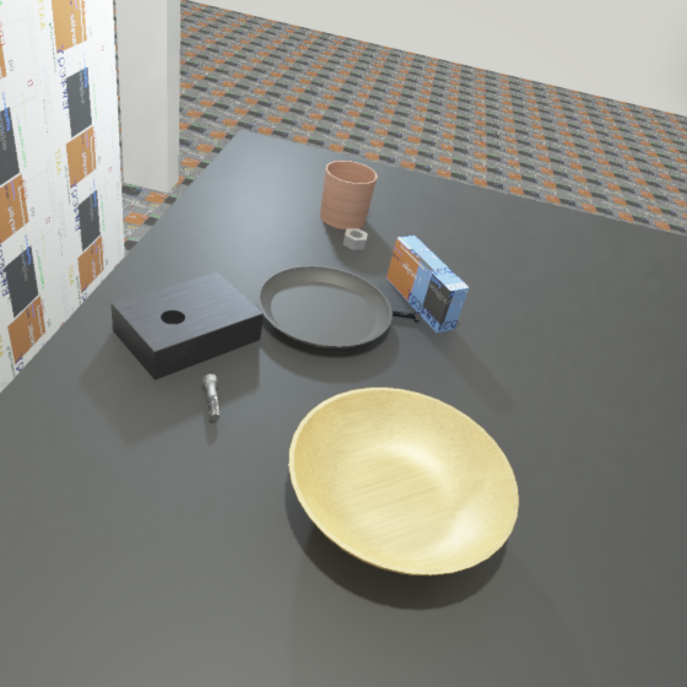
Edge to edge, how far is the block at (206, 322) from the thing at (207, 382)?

0.025 meters

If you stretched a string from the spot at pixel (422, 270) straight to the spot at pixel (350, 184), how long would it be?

0.163 meters

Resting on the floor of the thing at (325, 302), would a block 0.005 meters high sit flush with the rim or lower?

Yes

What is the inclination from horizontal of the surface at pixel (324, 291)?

0°

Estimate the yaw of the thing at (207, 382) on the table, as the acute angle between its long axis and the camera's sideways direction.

76°

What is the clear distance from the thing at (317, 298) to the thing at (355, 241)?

0.072 meters

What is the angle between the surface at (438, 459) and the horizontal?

33°

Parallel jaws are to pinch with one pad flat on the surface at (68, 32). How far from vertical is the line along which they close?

90°

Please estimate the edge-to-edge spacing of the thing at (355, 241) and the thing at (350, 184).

0.020 meters

